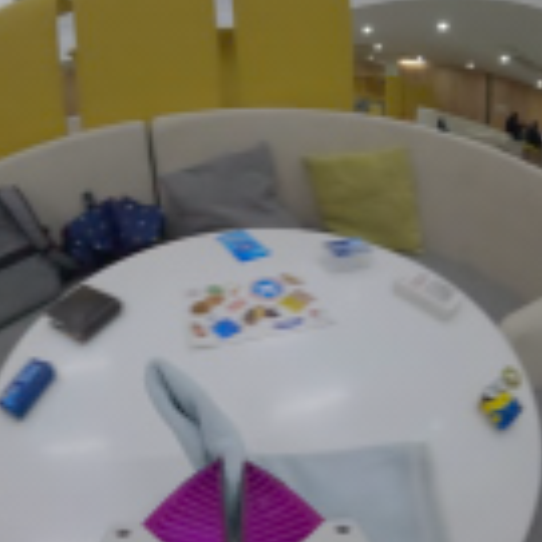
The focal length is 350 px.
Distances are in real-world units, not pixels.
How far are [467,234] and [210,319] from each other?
1.124m

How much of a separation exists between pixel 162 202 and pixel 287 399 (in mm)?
1085

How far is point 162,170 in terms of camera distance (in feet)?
4.191

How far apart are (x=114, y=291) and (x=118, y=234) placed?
59.3 cm

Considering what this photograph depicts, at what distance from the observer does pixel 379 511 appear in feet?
0.868

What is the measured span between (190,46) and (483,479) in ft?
4.981

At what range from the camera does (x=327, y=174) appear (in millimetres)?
1262

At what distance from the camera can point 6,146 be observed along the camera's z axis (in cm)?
105.1

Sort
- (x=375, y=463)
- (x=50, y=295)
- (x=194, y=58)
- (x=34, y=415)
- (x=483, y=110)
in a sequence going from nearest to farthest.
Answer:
(x=375, y=463), (x=34, y=415), (x=50, y=295), (x=194, y=58), (x=483, y=110)

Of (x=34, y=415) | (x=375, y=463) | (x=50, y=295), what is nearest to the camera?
(x=375, y=463)

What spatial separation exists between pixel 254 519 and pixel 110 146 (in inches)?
52.03

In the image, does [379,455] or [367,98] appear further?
[367,98]

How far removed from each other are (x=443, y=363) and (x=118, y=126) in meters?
1.252

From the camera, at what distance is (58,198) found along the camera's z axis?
110.0 centimetres

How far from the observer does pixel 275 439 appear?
351mm

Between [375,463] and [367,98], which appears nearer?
[375,463]

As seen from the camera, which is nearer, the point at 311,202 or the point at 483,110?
the point at 311,202

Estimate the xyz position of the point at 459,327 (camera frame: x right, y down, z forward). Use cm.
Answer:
(31.8, 8.0, 52.2)

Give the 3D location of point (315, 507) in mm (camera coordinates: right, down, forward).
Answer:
(47, 217, 272)

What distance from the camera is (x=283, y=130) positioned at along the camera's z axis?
128.7cm

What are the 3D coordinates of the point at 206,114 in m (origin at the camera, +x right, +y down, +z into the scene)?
(-0.225, -0.608, 1.235)

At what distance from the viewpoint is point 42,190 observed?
105.2 centimetres

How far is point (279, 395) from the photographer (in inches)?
15.89
